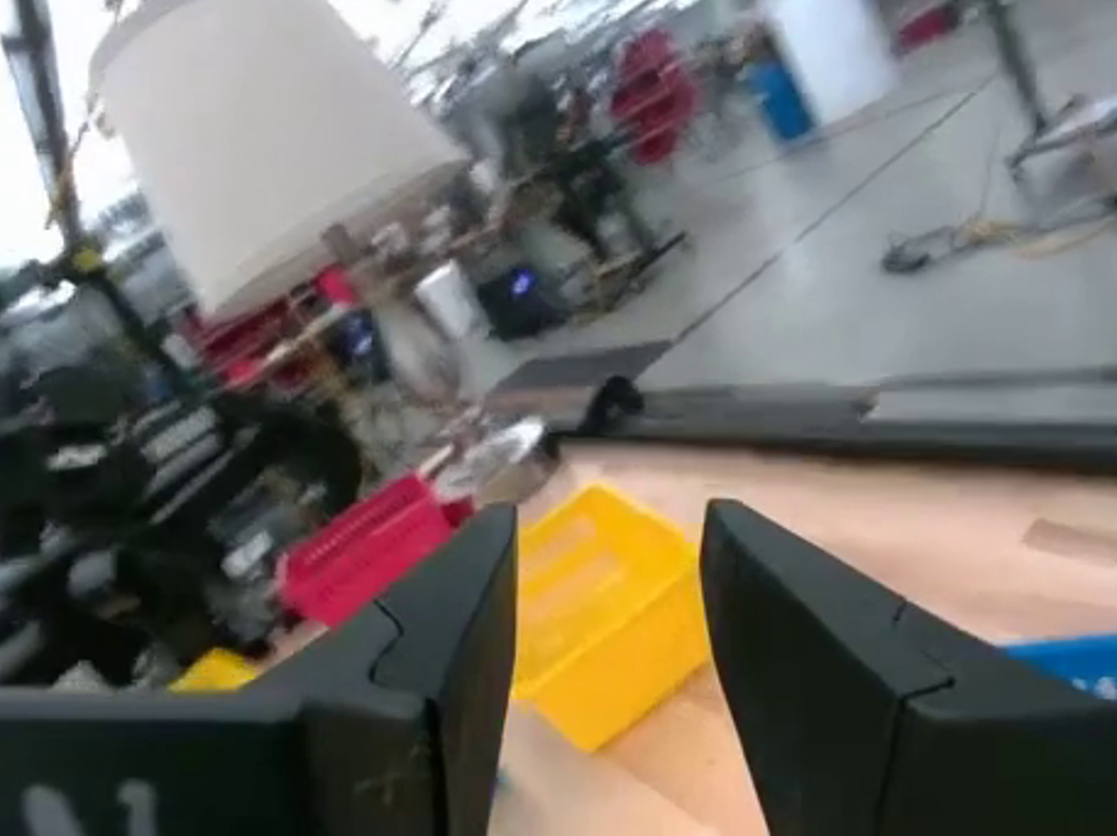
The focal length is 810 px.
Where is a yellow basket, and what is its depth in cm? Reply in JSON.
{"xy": [595, 653], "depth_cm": 36.0}
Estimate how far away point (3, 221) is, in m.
2.468
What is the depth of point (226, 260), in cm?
58.6
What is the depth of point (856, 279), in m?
2.641
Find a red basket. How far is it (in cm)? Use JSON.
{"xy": [389, 531], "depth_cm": 67.2}
